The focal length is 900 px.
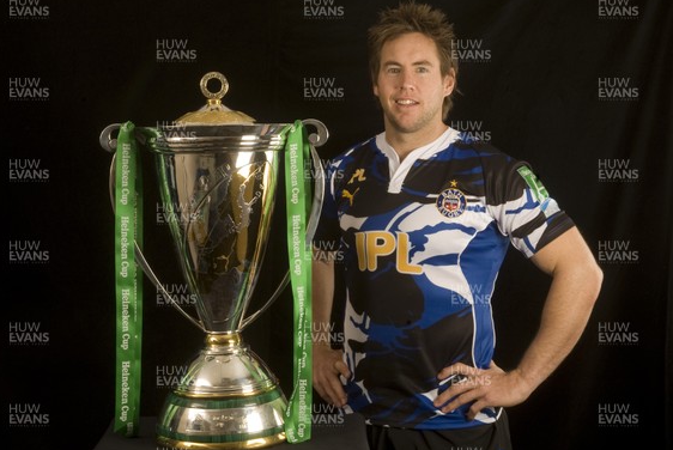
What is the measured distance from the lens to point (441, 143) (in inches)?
83.5

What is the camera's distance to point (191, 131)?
140 cm

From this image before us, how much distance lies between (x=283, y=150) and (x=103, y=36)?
1.14 metres

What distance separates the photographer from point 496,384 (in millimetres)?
2099

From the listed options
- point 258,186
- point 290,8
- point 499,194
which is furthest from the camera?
point 290,8

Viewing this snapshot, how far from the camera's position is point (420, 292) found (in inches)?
80.5

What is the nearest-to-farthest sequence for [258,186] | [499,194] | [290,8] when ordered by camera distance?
[258,186] → [499,194] → [290,8]

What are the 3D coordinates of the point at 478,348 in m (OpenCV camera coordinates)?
(0.33, 0.29, 2.10)

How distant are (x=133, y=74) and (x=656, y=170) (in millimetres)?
1422

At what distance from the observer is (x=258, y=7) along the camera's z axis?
242cm

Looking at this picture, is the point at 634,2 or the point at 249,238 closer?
the point at 249,238

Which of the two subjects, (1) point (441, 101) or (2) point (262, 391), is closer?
(2) point (262, 391)

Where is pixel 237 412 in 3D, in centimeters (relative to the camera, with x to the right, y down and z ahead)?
(-15, 29, 141)

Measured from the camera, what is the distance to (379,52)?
7.15 ft

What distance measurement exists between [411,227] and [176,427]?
0.81 m

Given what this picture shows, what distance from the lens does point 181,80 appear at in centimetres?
246

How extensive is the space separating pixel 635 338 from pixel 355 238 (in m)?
0.87

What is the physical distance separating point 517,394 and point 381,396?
0.32 metres

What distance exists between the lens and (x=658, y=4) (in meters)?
2.36

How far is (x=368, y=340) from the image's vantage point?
2106mm

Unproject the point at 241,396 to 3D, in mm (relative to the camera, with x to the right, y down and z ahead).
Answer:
(-151, 273, 1435)

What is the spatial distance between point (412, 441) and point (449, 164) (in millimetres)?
640

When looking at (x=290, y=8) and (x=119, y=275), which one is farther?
(x=290, y=8)
